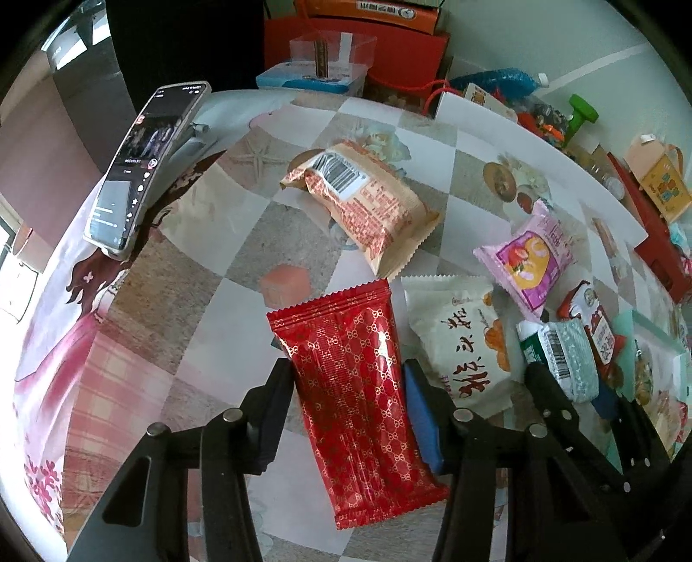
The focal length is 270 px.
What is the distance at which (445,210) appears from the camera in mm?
187

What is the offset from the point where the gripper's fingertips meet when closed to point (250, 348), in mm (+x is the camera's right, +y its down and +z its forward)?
(-51, -7, 6)

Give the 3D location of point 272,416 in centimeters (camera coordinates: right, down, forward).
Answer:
(-2.4, 4.0, 8.2)

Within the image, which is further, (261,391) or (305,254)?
(305,254)

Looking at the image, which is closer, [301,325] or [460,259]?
[301,325]

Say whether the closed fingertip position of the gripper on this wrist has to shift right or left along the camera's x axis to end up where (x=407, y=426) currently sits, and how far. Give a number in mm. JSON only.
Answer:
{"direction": "right", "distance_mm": 27}

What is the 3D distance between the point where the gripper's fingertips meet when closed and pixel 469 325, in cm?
7.1

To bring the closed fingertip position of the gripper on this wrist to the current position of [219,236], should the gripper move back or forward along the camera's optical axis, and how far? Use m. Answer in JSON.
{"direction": "forward", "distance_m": 0.023}

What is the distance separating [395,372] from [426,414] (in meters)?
0.03

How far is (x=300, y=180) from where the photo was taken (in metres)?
0.16

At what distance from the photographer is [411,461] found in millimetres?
96

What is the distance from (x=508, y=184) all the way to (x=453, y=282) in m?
0.15

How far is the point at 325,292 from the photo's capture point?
0.504 ft

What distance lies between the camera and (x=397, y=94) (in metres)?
0.34

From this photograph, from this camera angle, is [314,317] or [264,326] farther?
[264,326]

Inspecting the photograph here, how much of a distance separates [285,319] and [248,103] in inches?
11.03

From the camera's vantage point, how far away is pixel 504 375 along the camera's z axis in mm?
122

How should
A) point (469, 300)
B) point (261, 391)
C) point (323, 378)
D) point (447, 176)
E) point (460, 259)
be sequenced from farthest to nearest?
point (447, 176)
point (460, 259)
point (469, 300)
point (323, 378)
point (261, 391)

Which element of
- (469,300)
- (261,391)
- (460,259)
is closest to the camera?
(261,391)

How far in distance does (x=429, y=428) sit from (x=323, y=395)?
50 millimetres

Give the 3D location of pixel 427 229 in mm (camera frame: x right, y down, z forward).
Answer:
(50, -41, 151)

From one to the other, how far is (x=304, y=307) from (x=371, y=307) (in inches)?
1.21

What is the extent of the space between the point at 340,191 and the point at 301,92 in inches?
7.76

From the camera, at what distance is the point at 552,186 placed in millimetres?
217

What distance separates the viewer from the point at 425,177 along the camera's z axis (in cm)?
19.7

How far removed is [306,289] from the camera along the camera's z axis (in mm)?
153

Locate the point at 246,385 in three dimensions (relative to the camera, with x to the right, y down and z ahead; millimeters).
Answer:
(-52, 47, 129)
